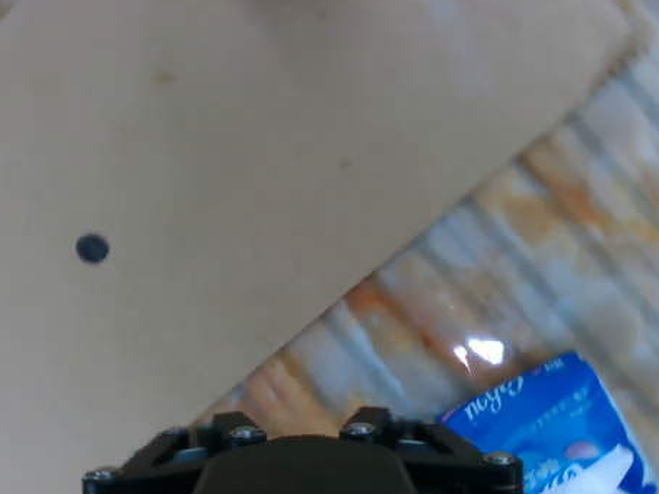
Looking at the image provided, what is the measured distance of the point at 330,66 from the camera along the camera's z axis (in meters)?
0.423

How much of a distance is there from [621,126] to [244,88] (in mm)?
239

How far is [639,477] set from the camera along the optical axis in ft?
1.359

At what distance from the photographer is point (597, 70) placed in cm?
41.2

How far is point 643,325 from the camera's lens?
42.5 cm

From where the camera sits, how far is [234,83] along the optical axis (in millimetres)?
429

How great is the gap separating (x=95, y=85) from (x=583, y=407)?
36.9 centimetres

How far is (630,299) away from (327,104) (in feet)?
0.752

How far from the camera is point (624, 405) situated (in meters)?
0.430

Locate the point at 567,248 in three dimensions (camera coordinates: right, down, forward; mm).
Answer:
(152, 1, 426)

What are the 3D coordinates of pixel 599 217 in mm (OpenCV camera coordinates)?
(170, -18, 423)

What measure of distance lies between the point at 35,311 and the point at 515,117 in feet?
1.138

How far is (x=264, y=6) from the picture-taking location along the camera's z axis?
0.424 metres

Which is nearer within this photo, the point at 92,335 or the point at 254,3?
the point at 254,3

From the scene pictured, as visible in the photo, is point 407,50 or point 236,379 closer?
point 407,50

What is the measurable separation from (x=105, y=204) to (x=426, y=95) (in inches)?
8.85

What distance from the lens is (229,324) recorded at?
444 mm

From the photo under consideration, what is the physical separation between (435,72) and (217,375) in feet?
0.807

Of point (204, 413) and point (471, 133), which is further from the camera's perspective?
point (204, 413)

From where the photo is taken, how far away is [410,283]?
17.16 inches

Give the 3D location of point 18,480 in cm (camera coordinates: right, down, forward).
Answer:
(-22.4, 16.8, 46.8)
